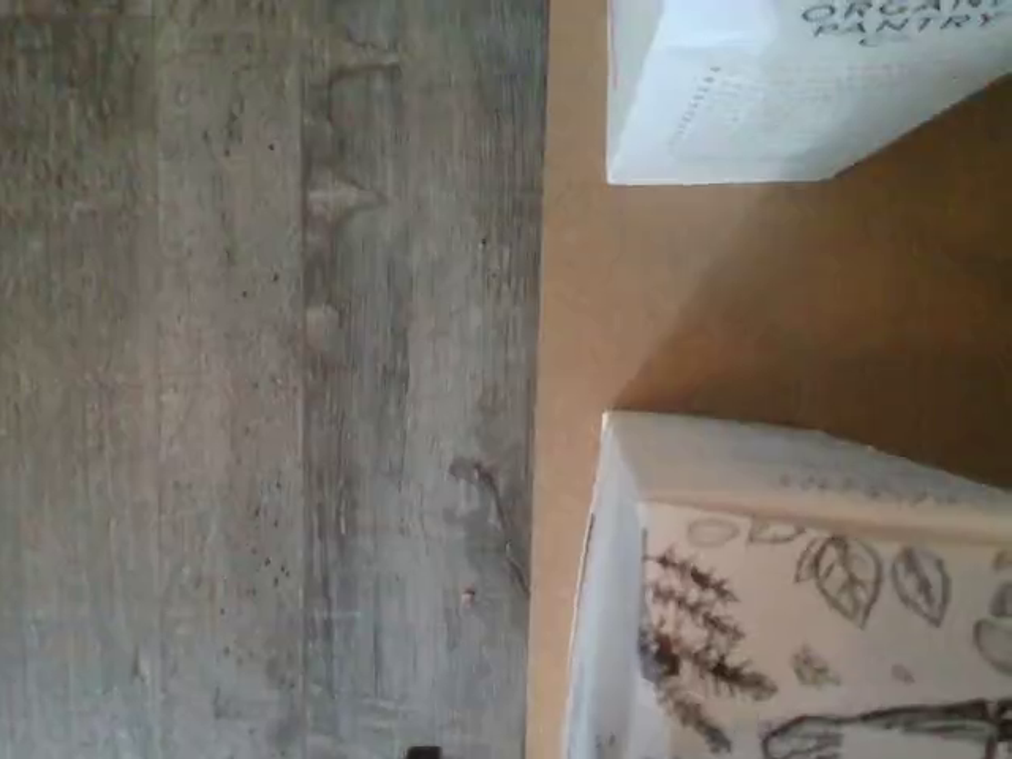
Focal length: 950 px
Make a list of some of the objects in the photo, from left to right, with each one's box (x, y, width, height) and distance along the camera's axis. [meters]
1. brown cardboard sheet: [527, 0, 485, 759]; 0.286 m
2. white printed box: [565, 413, 447, 346]; 0.107 m
3. white printed box: [607, 0, 405, 185]; 0.169 m

